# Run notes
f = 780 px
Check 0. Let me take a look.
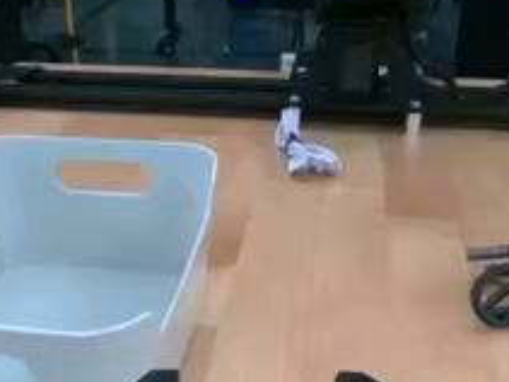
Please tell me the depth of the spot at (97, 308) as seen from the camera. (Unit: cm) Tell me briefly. Estimated at 43.9 centimeters.
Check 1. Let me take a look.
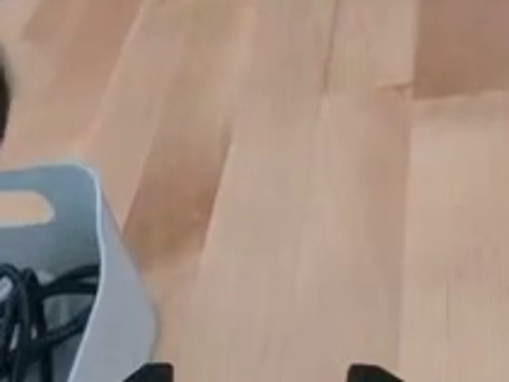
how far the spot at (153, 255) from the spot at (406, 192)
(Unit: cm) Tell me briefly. I get 12.5 centimeters.
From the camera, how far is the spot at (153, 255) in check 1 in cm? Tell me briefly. Estimated at 38.7 centimeters.
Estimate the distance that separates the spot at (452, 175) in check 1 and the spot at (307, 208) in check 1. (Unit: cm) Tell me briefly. I'd say 6.8 centimeters.
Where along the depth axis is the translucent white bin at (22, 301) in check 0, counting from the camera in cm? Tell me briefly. Approximately 44.3 centimeters.
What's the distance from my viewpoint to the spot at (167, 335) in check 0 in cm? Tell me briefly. Its depth is about 31.8 centimeters.
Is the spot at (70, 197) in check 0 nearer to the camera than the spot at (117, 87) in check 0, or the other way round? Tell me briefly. Should be the spot at (70, 197) in check 0.
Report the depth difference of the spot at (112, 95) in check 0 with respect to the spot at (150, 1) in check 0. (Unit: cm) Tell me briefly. Just about -232.8 centimeters.
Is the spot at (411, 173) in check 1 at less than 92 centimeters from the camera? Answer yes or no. Yes
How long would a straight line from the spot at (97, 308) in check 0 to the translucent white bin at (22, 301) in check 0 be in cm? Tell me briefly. About 4.5 centimeters, straight-line.
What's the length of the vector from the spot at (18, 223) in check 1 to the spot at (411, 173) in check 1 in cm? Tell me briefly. The distance is about 18.5 centimeters.
